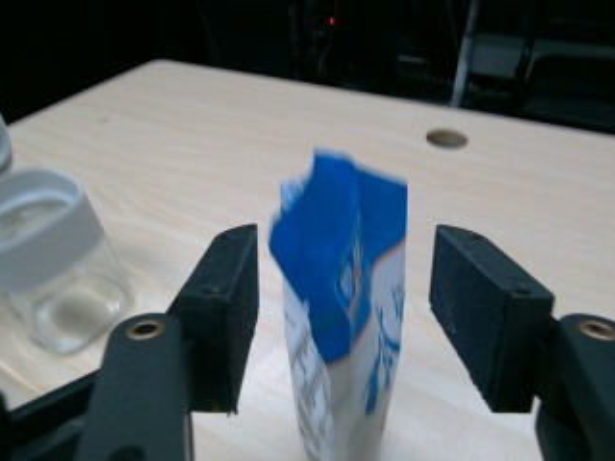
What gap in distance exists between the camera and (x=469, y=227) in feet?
1.238

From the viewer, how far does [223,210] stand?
0.412m

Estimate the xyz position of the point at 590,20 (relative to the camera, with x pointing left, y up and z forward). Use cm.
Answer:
(-68.8, 51.2, 100.0)

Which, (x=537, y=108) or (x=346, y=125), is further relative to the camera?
(x=537, y=108)

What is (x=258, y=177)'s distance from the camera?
17.80 inches

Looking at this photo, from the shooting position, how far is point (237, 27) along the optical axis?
5.098 feet

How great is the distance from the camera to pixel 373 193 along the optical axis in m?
0.140

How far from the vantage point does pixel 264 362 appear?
0.927 feet

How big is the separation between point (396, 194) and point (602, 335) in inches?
3.39

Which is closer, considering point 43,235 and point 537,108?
point 43,235

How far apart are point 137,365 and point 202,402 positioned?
0.068 ft

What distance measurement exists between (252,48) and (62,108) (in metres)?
1.139

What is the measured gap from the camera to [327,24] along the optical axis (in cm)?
201.2

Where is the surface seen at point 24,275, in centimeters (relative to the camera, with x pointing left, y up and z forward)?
(16.6, -2.6, 24.4)

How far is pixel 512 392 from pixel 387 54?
1.822 m

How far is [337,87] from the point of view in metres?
2.060

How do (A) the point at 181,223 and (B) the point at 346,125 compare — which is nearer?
(A) the point at 181,223

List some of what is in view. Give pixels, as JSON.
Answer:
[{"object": "blue-and-white pouch", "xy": [344, 308]}]
